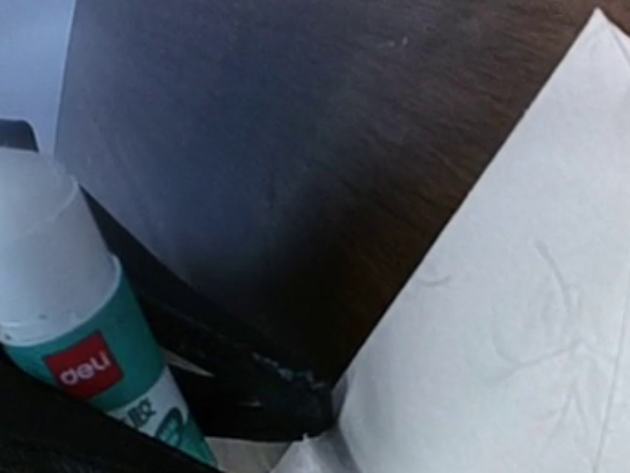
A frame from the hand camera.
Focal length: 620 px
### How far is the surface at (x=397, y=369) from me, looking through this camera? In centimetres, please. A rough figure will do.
10 cm

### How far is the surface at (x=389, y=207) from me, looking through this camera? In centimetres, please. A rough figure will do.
10 cm

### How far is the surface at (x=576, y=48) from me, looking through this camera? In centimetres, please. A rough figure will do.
7 cm

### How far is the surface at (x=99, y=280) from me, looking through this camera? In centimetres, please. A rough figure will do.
9 cm

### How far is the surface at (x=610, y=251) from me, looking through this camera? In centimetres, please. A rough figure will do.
6 cm

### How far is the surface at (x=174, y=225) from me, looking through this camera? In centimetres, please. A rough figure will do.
20 cm

